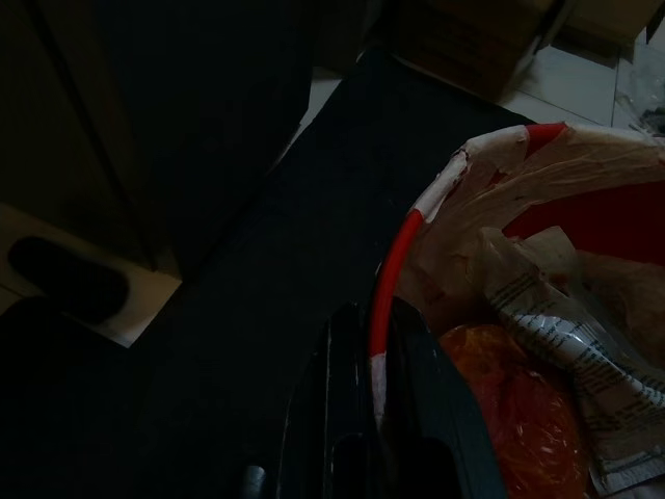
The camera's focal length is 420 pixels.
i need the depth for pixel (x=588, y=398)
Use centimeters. Roughly 13.3 centimeters.
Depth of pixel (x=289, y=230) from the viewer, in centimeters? Roughly 84.4 centimeters.
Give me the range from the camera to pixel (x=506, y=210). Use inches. Roughly 5.0 inches.
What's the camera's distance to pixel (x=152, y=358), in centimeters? Roughly 68.3 centimeters.
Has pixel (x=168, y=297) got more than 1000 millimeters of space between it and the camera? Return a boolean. False
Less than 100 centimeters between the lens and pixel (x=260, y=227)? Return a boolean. True
